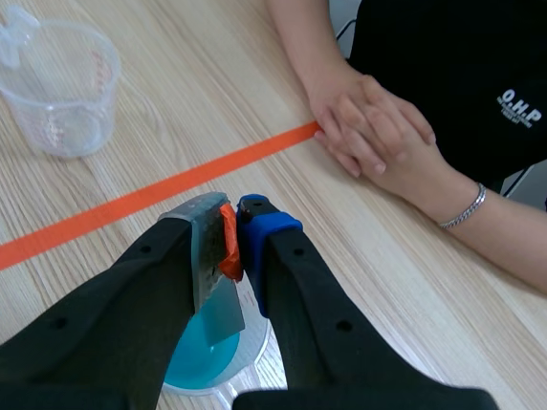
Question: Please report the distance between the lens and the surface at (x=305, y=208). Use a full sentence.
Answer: The estimated depth of the surface at (x=305, y=208) from the camera is 40.5 cm.

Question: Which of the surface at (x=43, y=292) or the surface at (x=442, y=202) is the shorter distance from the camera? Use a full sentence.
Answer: When the surface at (x=43, y=292) and the surface at (x=442, y=202) are compared by distance to the camera, the closer is the surface at (x=43, y=292).

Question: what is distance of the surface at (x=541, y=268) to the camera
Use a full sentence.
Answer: The camera depth at the surface at (x=541, y=268) is 43.2 cm.

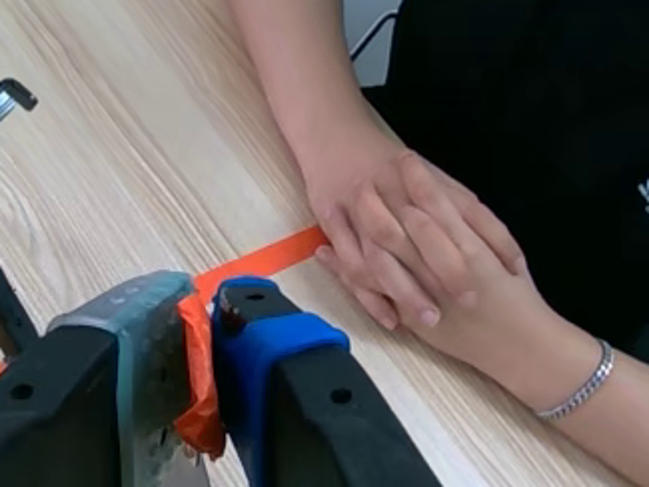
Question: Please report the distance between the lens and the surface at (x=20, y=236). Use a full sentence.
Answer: The estimated depth of the surface at (x=20, y=236) from the camera is 44.8 cm.

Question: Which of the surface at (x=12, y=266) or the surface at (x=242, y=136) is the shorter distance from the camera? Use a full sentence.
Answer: When the surface at (x=12, y=266) and the surface at (x=242, y=136) are compared by distance to the camera, the closer is the surface at (x=12, y=266).

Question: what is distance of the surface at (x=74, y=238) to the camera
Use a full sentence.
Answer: The camera depth at the surface at (x=74, y=238) is 46.3 cm.

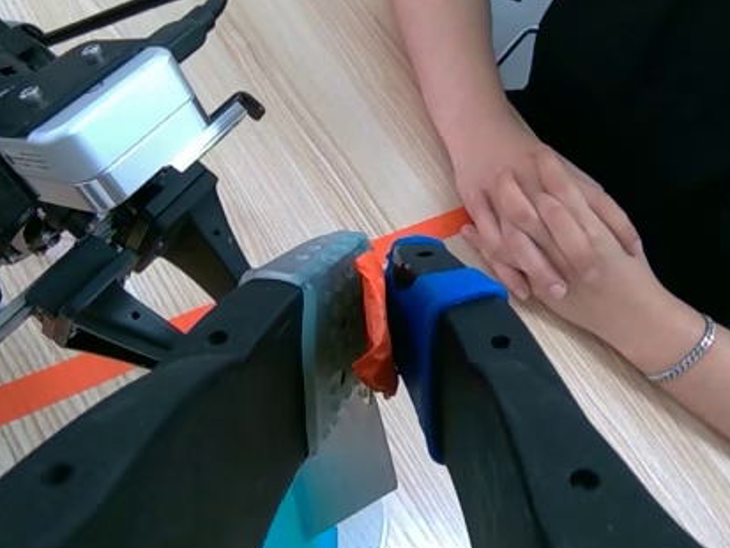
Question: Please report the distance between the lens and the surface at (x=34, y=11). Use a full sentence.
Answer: The estimated depth of the surface at (x=34, y=11) from the camera is 50.6 cm.

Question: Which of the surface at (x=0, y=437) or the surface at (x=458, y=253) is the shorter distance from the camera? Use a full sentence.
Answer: When the surface at (x=0, y=437) and the surface at (x=458, y=253) are compared by distance to the camera, the closer is the surface at (x=0, y=437).

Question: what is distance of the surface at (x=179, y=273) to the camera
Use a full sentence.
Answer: The camera depth at the surface at (x=179, y=273) is 44.4 cm.

